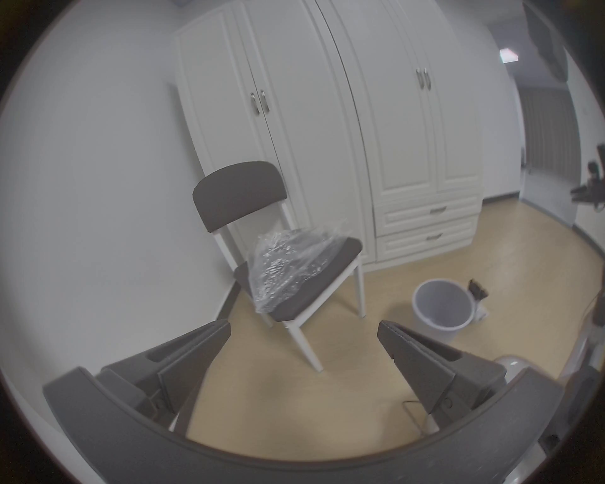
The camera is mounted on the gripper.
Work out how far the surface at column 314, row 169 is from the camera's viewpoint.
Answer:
I'd say 71.8 centimeters.
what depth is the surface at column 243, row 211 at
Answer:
Around 61.5 centimeters.
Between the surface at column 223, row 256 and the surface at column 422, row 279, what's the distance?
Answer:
Roughly 130.3 centimeters in a straight line.
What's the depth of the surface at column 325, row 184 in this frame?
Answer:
Roughly 74.8 centimeters from the viewpoint.
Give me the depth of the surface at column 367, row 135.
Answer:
Its depth is about 62.3 centimeters.
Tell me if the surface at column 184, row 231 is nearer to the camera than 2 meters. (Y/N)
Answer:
Y.
